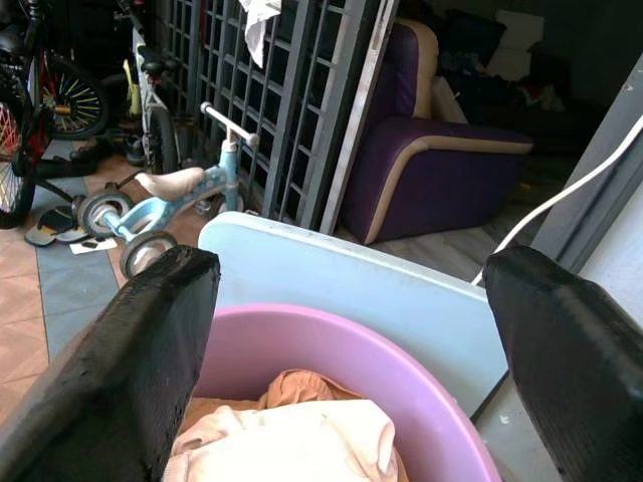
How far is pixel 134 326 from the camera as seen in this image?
62 mm

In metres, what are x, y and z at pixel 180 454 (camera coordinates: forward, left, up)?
(0.314, 0.110, -0.167)

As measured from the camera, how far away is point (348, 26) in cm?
106.4

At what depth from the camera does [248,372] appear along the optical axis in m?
0.418

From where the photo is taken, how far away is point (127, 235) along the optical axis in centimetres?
120.4

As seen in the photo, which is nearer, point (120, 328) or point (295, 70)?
point (120, 328)

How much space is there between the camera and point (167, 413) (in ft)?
0.236

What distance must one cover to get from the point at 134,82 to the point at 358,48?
3.639 ft

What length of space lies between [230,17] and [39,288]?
1087 mm

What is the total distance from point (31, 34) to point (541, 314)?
5.308 feet

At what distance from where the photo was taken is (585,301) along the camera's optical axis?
0.227 ft

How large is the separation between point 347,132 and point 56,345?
0.953 m

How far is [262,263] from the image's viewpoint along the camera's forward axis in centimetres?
44.7

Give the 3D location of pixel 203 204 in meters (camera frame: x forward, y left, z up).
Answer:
(1.437, 0.418, 0.119)

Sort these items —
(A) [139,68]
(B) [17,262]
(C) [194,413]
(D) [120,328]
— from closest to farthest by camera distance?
(D) [120,328]
(C) [194,413]
(B) [17,262]
(A) [139,68]

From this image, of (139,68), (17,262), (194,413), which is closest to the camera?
(194,413)

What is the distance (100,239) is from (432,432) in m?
1.227

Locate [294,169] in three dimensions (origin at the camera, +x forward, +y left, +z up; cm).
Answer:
(130.2, 8.7, 22.0)

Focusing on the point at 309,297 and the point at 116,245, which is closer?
the point at 309,297

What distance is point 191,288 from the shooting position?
0.079 meters

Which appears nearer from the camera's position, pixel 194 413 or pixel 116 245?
pixel 194 413

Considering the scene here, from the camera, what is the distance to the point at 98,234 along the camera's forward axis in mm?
1266

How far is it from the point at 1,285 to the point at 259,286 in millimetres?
985
